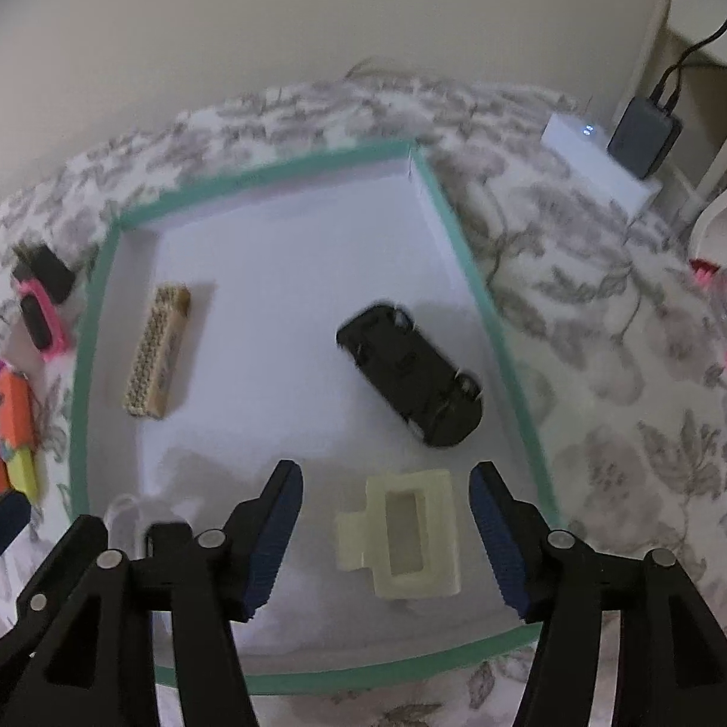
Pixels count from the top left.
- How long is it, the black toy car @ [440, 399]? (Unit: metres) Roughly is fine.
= 0.07
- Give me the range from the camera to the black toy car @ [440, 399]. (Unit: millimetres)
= 157
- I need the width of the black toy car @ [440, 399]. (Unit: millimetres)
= 33
